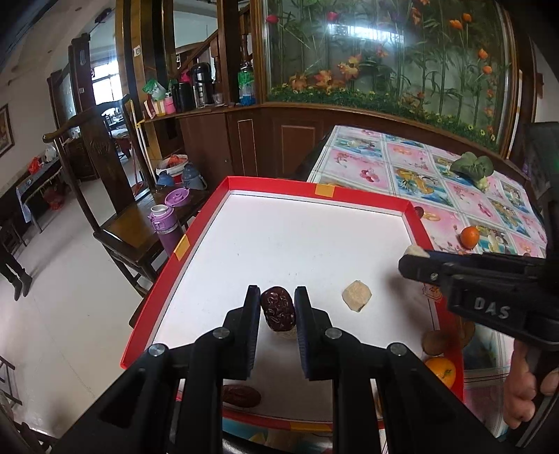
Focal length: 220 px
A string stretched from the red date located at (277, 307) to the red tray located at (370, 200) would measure 22 cm.
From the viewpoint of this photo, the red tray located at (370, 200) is 27 cm away.
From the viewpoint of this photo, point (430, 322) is 16 cm away.
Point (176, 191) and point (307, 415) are 52 cm apart.
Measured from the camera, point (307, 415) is 11 cm away.
